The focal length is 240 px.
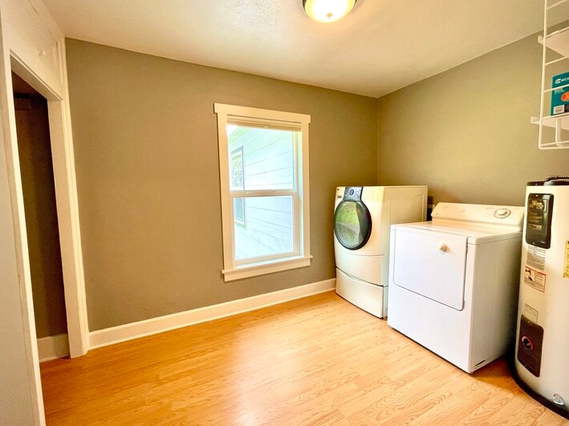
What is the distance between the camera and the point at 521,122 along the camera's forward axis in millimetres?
1823

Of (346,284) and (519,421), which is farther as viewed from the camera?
(346,284)

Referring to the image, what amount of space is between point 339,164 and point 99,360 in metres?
2.80

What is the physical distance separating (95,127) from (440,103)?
10.0 feet

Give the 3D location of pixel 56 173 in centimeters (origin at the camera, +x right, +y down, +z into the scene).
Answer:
(-158, -27, 169)

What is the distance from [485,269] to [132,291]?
2598 mm

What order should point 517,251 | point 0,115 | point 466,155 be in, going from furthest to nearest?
point 466,155, point 517,251, point 0,115

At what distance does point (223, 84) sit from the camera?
2.22 m

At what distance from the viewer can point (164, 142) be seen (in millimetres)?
2040

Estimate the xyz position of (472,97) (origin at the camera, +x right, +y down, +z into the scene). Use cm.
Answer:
(167, -103, 209)

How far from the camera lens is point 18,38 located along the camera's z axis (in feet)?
3.82

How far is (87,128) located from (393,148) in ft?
9.83

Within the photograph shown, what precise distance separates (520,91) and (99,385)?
11.9 feet

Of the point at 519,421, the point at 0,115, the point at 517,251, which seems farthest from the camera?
the point at 517,251

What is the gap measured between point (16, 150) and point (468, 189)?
311cm

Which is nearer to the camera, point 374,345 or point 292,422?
point 292,422

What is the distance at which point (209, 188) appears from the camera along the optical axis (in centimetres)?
223

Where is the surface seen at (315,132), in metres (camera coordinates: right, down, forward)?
(0.35, -0.90, 2.67)

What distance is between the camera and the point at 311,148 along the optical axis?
265 cm

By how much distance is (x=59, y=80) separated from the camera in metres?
1.64

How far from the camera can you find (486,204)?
1981 mm

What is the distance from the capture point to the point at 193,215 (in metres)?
2.19

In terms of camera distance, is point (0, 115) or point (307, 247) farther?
point (307, 247)
